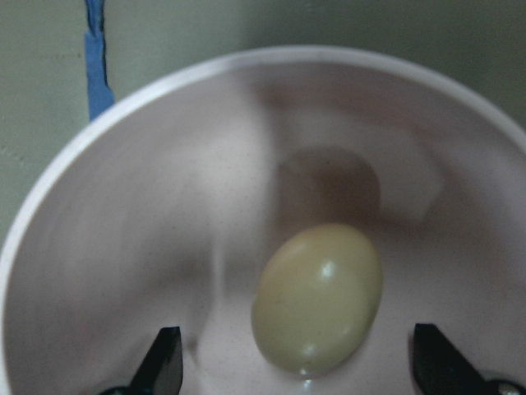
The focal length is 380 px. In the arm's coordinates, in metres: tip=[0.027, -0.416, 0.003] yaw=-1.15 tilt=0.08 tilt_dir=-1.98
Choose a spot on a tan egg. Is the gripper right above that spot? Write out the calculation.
Tan egg: at (318, 294)
Spot straight below the gripper: (294, 335)
Error right in the picture ≈ 0.005 m
Error up in the picture ≈ 0.029 m
Picture right, in the arm's axes = (cos(yaw), sin(yaw)) = (cos(-1.15), sin(-1.15)) = (0.408, -0.913)
Picture up, in the arm's axes = (-sin(yaw), cos(yaw)) = (0.913, 0.408)
Move = error right × picture right + error up × picture up = 0.005 × (0.408, -0.913) + 0.029 × (0.913, 0.408) = (0.029, 0.007) m
Goal = tip + move = (0.027, -0.416) + (0.029, 0.007) = (0.056, -0.409) m
Length of the move = √(0.029² + 0.007²) = 0.030 m
Lined up (within 0.02 m)? 0.030 ≥ 0.02, so no
